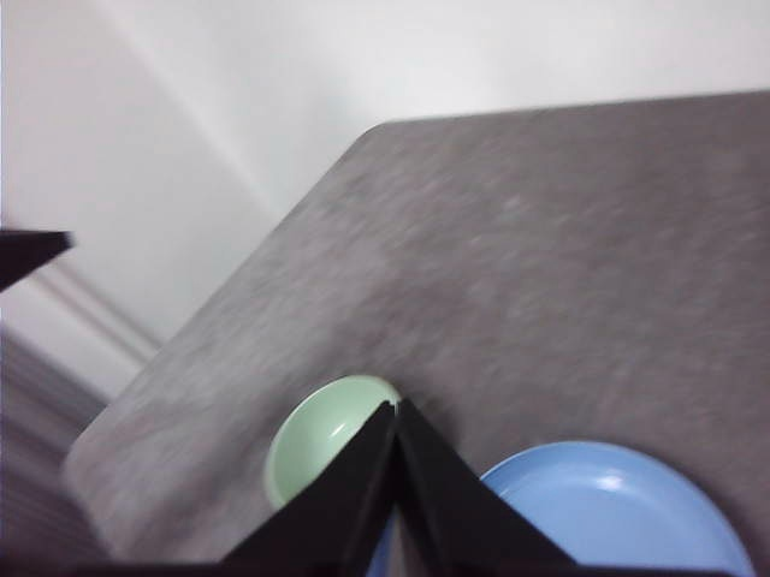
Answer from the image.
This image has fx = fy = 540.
Is the blue plate at pixel column 616, row 507 closest to the left or right edge of the photo?
Right.
Assuming x increases rightward, does the blue plate at pixel column 616, row 507 have a larger x-coordinate than the image's centre pixel?
Yes.
